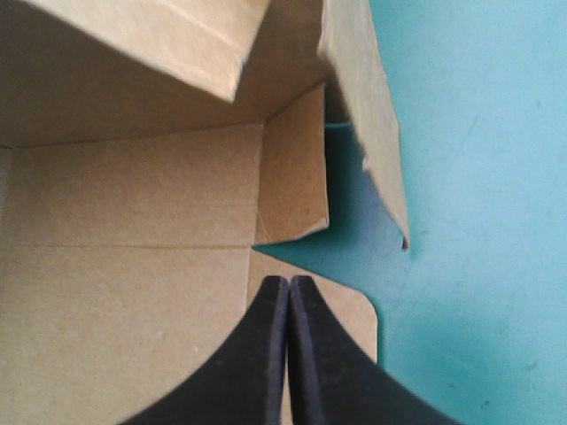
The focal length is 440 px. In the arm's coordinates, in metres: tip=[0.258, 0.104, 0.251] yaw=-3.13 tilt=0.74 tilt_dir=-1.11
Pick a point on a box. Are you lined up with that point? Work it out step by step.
Box: at (162, 121)
Spot straight below the gripper: (383, 318)
Gap right in the picture ≈ -0.158 m
Gap up in the picture ≈ 0.144 m
Picture right, in the arm's axes = (cos(yaw), sin(yaw)) = (cos(-3.13), sin(-3.13)) = (-1.000, -0.012)
Picture up, in the arm's axes = (-sin(yaw), cos(yaw)) = (0.012, -1.000)
Move = gap right * picture right + gap up * picture up = -0.158 * (-1.000, -0.012) + 0.144 * (0.012, -1.000) = (0.160, -0.142) m
Goal = tip + move = (0.258, 0.104) + (0.160, -0.142) = (0.418, -0.038) m
Length of the move = sqrt(0.160^2 + (-0.142)^2) = 0.214 m
Lined up (within 0.02 m)? 0.214 >= 0.02, so no
